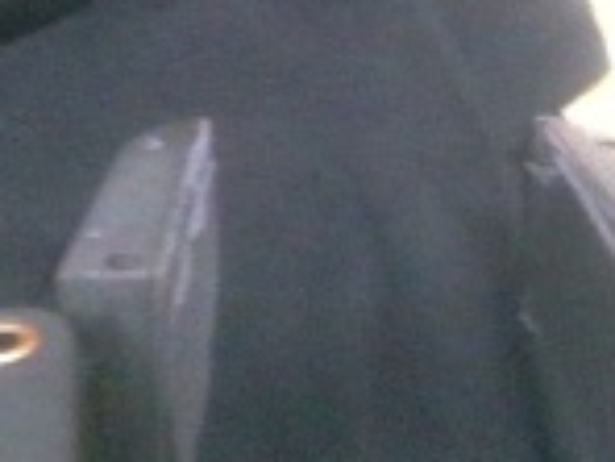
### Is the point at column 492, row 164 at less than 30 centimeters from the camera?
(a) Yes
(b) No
(a)

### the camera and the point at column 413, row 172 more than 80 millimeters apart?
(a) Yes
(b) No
(a)

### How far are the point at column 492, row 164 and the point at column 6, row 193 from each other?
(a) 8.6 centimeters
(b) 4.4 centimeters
(a)

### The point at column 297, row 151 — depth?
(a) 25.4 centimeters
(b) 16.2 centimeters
(b)

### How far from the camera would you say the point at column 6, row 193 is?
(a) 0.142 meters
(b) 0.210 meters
(a)

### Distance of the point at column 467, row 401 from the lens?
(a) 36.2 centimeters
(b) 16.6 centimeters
(b)

